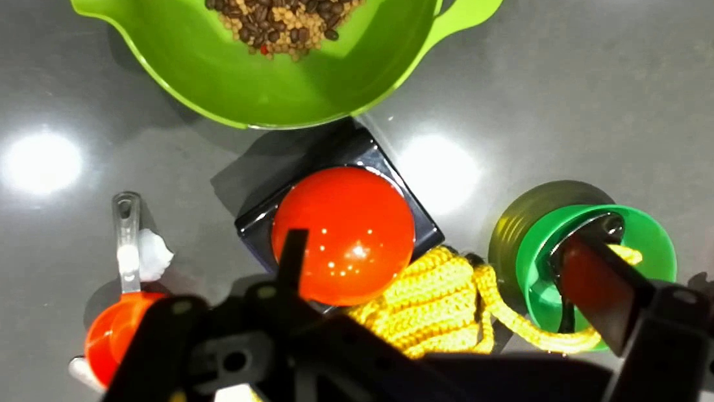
Query: Determine whether the spot at pixel (x=525, y=12) or the spot at pixel (x=493, y=395) is closer to the camera.
Result: spot at pixel (x=493, y=395)
Query: Determine whether the spot at pixel (x=392, y=58) or the spot at pixel (x=553, y=265) is closer to the camera.
Result: spot at pixel (x=392, y=58)
Query: Let me check the distance from the spot at pixel (x=553, y=265) to the spot at pixel (x=157, y=191). Report lengths in metres. Digits only.
Result: 0.319
Query: How far does the spot at pixel (x=488, y=265) lie from the point of view of this shot? Report lengths in metres. Digits only.
Result: 0.385
Query: Tell me the distance from the viewpoint to the spot at pixel (x=157, y=191). Report lengths in metres. Digits only.
Result: 0.370
Query: Estimate how far from the lens the spot at pixel (x=245, y=167) is. Report lengths in metres. Digits only.
Result: 0.371
Query: Estimate how far the spot at pixel (x=392, y=58) lies from the spot at pixel (x=245, y=167) in the physical scene. Report lengths in metres. Digits only.
Result: 0.145
Query: Can you measure the spot at pixel (x=525, y=12) to the spot at pixel (x=488, y=265)? Report lengths in metres. Digits only.
Result: 0.198
